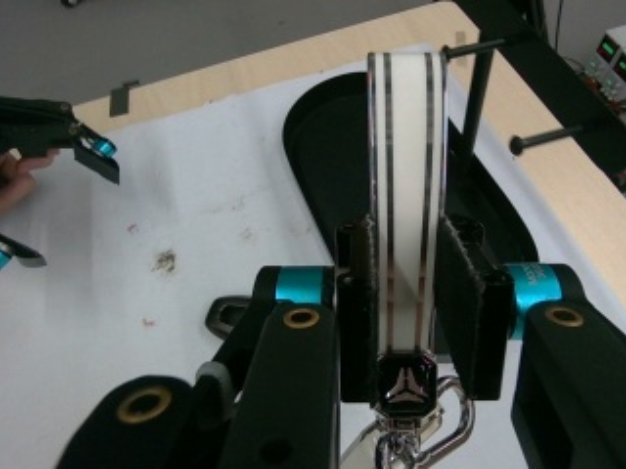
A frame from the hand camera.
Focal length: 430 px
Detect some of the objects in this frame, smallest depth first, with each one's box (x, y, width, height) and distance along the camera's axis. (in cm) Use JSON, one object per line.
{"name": "black metal hook stand", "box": [442, 33, 151, 135], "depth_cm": 21.7}
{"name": "black tray", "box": [284, 72, 254, 192], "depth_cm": 43.2}

